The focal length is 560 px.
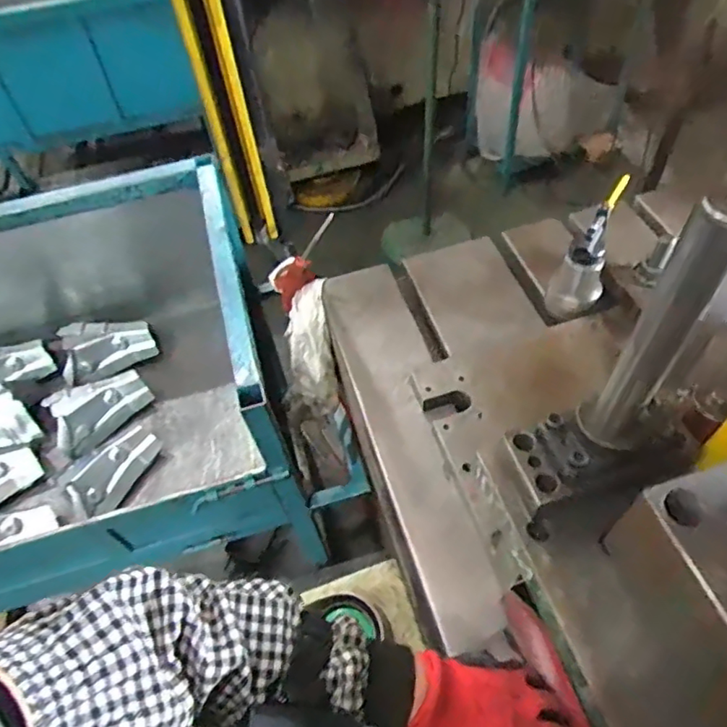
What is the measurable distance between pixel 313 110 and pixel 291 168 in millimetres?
290

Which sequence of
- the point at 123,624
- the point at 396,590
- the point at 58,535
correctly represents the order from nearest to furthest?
the point at 123,624, the point at 396,590, the point at 58,535

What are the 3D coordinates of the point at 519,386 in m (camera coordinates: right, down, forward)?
(0.193, 0.028, 0.689)

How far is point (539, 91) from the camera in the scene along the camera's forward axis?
2477 mm

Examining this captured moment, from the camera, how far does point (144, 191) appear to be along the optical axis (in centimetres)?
114.5

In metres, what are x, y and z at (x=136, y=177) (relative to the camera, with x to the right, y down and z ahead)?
(-0.459, -0.377, 1.128)

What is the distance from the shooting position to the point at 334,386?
907mm

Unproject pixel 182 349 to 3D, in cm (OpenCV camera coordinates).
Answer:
(-43.1, -3.4, 132.5)

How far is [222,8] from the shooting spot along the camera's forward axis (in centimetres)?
62.0

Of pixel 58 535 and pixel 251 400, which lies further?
pixel 58 535

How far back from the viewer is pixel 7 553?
0.894 meters

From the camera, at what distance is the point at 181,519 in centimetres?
96.4

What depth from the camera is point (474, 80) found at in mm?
2619

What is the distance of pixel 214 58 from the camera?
656 mm

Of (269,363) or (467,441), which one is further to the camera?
(269,363)

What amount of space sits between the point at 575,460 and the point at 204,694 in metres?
0.311

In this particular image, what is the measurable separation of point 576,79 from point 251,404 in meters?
2.433

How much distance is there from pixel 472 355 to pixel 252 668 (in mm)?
467

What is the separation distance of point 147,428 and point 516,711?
3.215 feet

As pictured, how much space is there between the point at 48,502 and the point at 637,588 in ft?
3.607

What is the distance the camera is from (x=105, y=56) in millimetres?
1936

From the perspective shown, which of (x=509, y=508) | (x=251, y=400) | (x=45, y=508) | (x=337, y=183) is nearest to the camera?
(x=509, y=508)

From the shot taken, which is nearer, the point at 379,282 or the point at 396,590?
the point at 396,590
